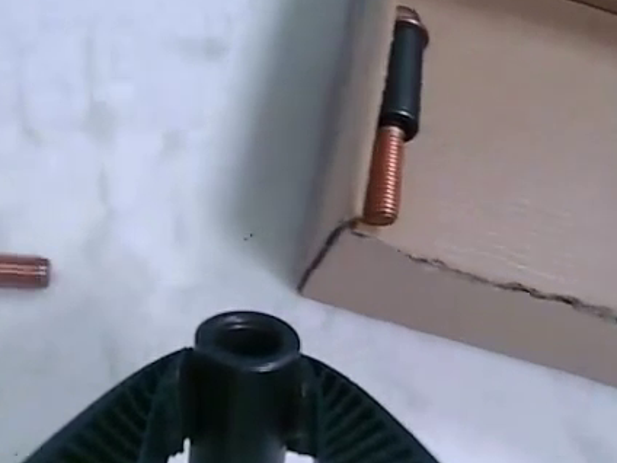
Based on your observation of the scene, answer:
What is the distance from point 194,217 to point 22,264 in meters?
0.051

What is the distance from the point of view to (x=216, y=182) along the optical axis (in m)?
0.203

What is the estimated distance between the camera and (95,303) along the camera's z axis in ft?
0.588

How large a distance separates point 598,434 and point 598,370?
0.82 inches

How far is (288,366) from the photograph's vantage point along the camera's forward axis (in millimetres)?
118

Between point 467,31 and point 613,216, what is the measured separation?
0.273 feet

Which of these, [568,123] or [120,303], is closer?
[120,303]

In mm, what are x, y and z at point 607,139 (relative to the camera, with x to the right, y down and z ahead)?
(105, -32, 243)

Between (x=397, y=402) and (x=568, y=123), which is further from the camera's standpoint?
(x=568, y=123)

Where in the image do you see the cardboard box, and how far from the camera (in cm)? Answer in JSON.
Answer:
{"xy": [483, 318], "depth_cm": 17.5}

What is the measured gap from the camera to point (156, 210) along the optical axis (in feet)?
0.639

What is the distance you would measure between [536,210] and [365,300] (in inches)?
2.97

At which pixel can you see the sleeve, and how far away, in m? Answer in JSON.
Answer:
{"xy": [243, 417], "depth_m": 0.118}

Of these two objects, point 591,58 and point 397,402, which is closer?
point 397,402

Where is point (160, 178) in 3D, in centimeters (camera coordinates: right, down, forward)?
(-4.5, -1.6, 20.0)

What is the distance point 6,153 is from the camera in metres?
0.191

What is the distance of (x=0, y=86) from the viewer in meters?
0.200

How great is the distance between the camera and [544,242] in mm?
219

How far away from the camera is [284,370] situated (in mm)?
118
